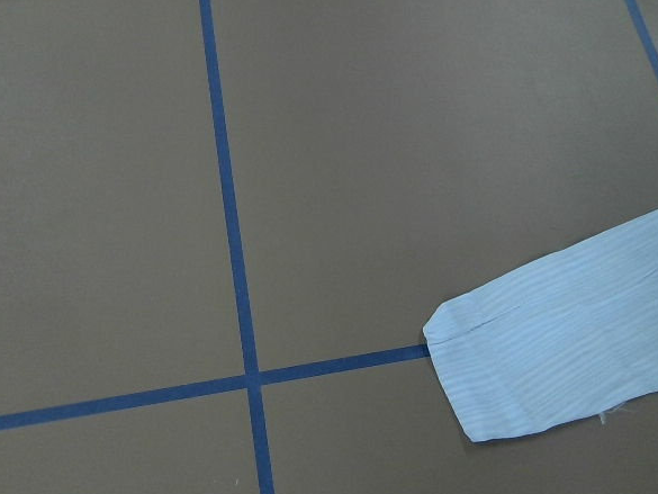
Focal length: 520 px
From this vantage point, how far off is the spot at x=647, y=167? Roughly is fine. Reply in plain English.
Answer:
Depth: 449 mm.
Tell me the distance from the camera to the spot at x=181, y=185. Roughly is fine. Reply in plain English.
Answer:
427 mm, roughly.
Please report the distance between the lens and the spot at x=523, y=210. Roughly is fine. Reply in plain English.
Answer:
The spot at x=523, y=210 sits about 433 mm away.
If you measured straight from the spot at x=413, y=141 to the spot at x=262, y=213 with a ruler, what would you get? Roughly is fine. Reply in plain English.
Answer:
The distance is about 142 mm.
